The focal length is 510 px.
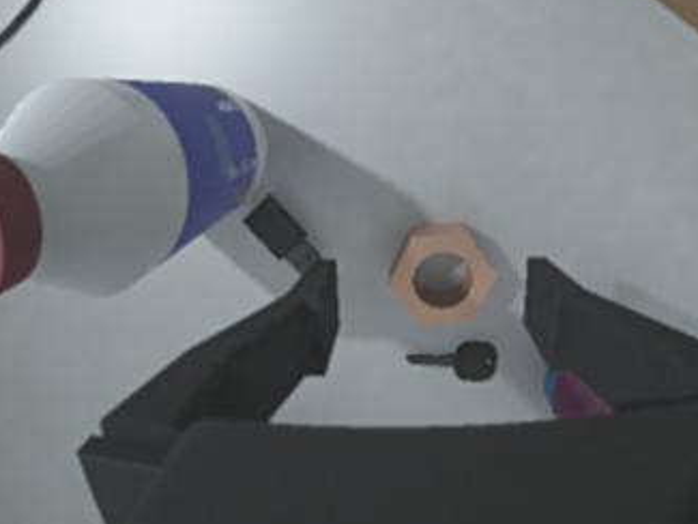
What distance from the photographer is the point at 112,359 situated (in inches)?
10.14

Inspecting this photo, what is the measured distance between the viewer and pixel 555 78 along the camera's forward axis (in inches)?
7.60

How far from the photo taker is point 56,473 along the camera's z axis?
0.295 metres

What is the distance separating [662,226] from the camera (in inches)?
8.18

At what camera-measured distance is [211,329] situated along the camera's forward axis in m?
0.245

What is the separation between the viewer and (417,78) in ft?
0.654

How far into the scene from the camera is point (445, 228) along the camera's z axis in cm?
20.7

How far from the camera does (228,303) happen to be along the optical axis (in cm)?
23.9

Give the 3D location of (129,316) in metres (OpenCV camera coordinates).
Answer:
(-0.113, 0.030, 0.248)

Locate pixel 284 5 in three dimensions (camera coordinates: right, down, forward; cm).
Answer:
(-2.9, -10.7, 19.5)

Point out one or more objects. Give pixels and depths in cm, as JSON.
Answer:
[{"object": "USB stick", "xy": [282, 235], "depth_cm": 21.7}, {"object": "nut", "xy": [454, 297], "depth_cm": 21.5}, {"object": "bottle", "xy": [86, 187], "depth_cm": 10.2}, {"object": "key", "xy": [464, 361], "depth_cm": 23.3}]
